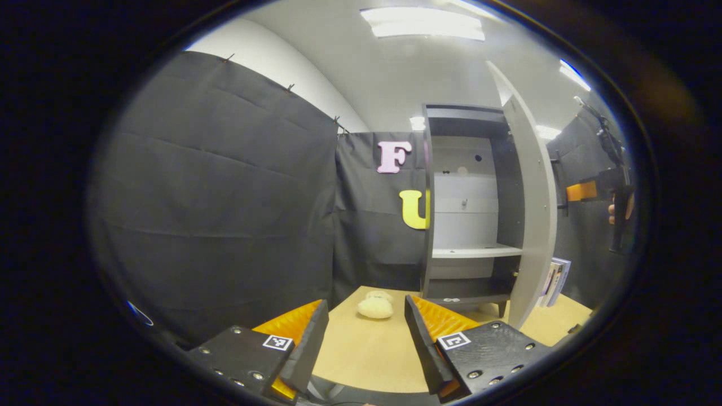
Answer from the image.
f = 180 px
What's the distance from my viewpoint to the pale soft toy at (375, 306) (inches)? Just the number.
24.2
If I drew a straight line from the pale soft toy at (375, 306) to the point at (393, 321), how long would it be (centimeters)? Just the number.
11.6
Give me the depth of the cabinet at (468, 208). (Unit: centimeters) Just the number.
78.6
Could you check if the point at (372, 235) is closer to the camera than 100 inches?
Yes
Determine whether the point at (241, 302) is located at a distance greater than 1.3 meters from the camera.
No
